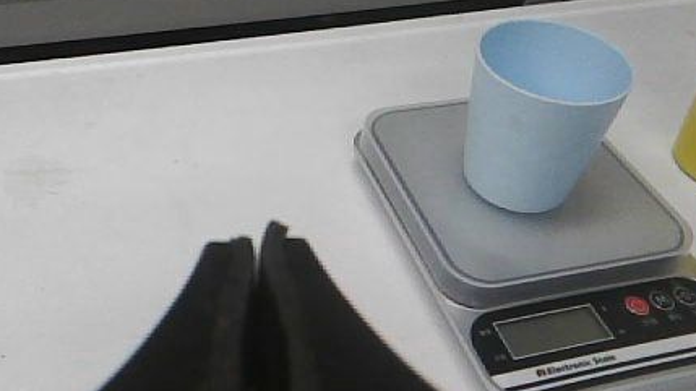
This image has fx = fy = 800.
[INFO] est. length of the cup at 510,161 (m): 0.10
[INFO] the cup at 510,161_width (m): 0.07
